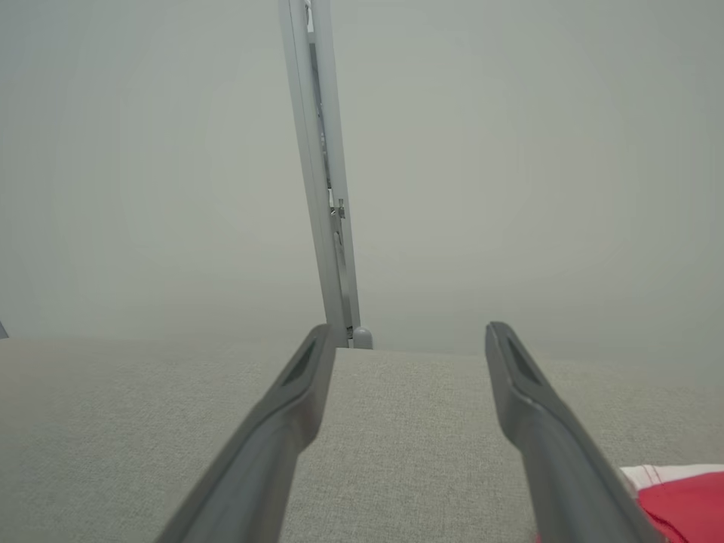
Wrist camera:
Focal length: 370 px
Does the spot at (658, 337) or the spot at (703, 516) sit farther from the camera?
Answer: That would be the spot at (658, 337).
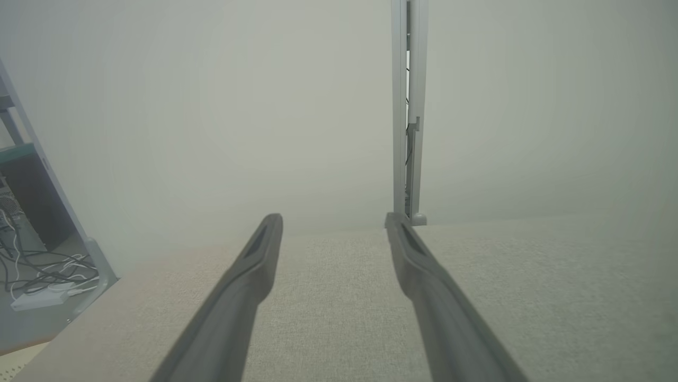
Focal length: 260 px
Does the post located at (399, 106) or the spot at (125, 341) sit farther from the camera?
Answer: That would be the post located at (399, 106).
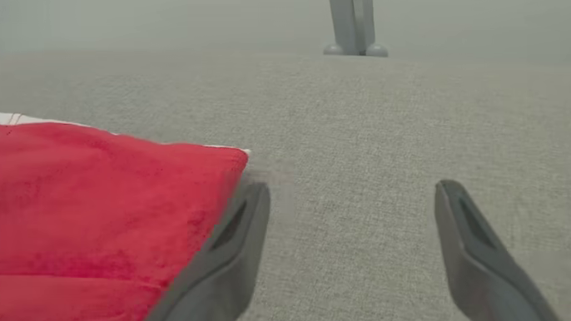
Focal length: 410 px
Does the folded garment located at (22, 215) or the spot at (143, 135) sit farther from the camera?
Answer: That would be the spot at (143, 135).
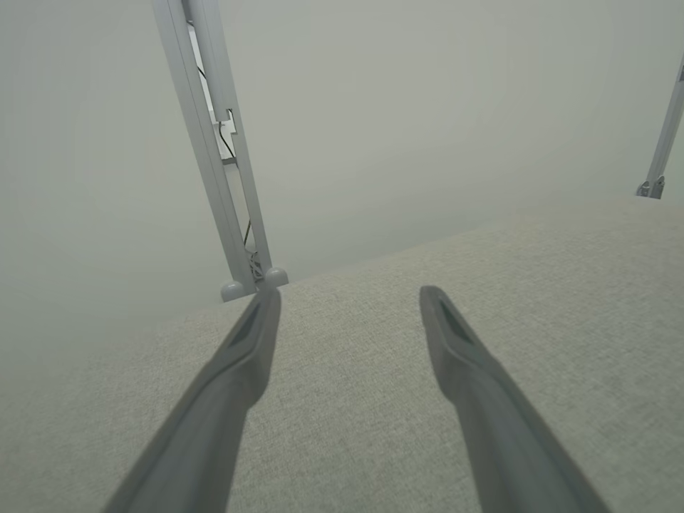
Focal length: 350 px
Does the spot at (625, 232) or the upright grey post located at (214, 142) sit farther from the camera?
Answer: That would be the upright grey post located at (214, 142).
